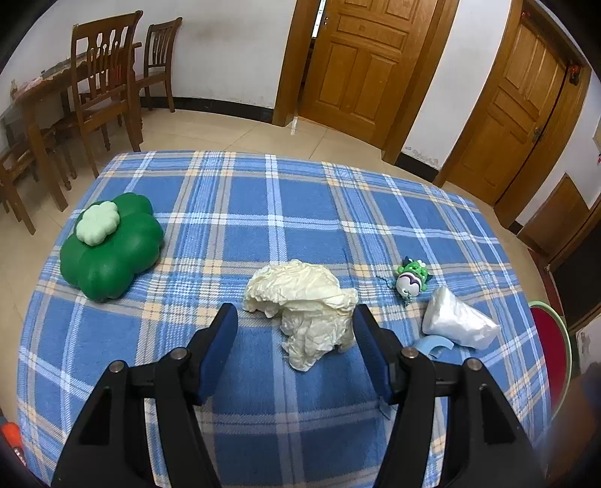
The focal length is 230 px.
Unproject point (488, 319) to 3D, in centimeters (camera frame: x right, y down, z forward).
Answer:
(15.5, 5.8, 13.3)

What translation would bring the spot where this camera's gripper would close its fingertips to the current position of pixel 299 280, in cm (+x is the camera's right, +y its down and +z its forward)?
(0.1, -1.7, -0.9)

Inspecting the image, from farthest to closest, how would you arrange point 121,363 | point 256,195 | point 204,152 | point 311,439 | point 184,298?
point 204,152 > point 256,195 > point 184,298 > point 311,439 > point 121,363

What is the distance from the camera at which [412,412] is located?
4.7cm

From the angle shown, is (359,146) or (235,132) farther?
(359,146)

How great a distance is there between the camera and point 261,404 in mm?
107

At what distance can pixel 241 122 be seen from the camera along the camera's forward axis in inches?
61.51

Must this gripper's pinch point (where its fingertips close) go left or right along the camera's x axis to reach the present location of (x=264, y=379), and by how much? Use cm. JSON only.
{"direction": "left", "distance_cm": 1.9}

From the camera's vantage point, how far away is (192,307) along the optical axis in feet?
0.444

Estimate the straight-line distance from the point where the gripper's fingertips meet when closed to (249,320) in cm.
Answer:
3.3

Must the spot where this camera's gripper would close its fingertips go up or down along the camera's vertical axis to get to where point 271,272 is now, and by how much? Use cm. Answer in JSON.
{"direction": "up", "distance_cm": 2.1}

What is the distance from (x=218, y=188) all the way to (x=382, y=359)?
198mm

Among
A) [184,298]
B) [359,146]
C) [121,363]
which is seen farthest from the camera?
[359,146]

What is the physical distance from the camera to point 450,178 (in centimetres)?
166.5

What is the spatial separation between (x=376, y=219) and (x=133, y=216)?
0.712 ft

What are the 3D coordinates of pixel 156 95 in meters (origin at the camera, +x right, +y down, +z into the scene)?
(-1.335, -1.449, 1.526)

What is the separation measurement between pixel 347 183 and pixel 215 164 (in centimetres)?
15.0

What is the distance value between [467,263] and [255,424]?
0.257 m

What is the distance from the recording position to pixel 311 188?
233 mm

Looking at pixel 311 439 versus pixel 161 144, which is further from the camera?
pixel 161 144

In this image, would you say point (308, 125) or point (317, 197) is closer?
point (317, 197)

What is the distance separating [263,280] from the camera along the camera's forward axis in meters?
0.126

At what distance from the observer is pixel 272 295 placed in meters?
0.118

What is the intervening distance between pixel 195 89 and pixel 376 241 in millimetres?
2082

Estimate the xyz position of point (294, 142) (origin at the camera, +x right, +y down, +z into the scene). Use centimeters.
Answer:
(-2.0, -73.1, 148.0)

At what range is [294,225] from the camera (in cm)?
19.5

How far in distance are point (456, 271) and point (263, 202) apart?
208 millimetres
